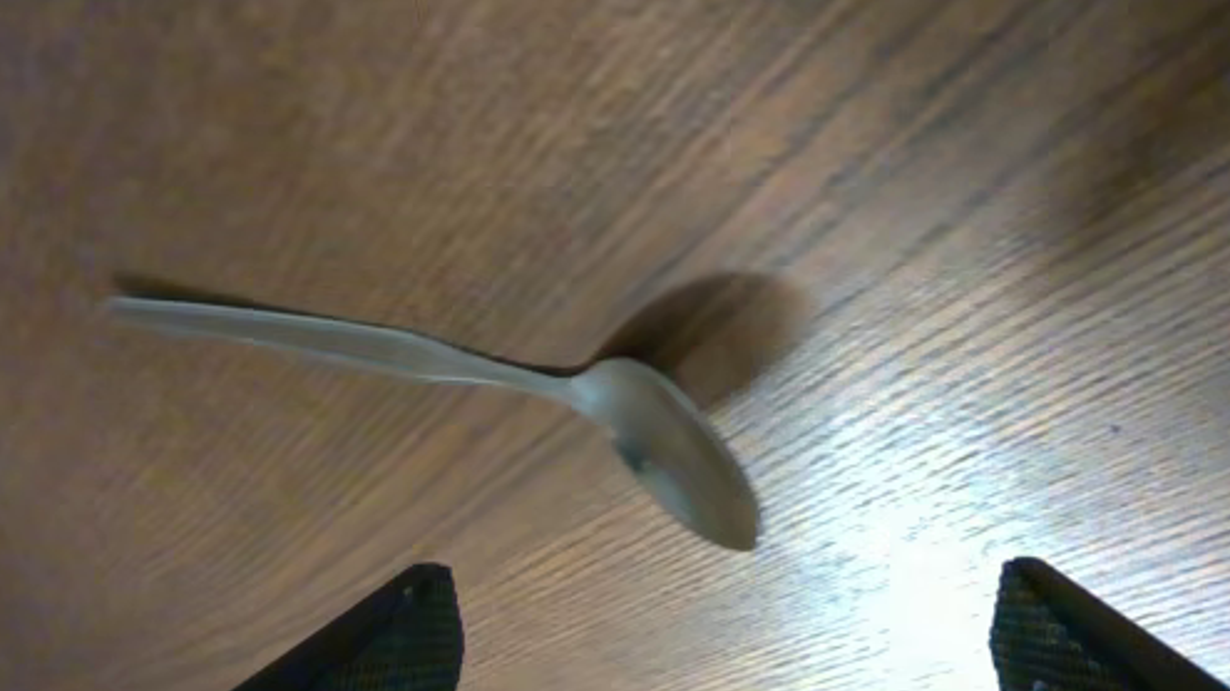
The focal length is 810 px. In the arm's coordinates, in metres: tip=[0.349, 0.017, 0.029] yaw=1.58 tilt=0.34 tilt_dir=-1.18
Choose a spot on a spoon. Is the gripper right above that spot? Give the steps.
Spoon: at (672, 451)
Spot straight below the gripper: (807, 406)
Error right in the image ≈ -0.019 m
Error up in the image ≈ -0.007 m
Image right, in the arm's axes = (cos(yaw), sin(yaw)) = (cos(1.58), sin(1.58)) = (-0.009, 1.000)
Image up, in the arm's axes = (-sin(yaw), cos(yaw)) = (-1.000, -0.009)
Move = error right × image right + error up × image up = -0.019 × (-0.009, 1.000) + (-0.007) × (-1.000, -0.009) = (0.007, -0.019) m
Target = tip + move = (0.349, 0.017) + (0.007, -0.019) = (0.356, -0.002) m
Length of the move = √(0.007² + (-0.019)²) = 0.02025 m
Lined up (within 0.02 m)? 0.02025 ≥ 0.02, so no
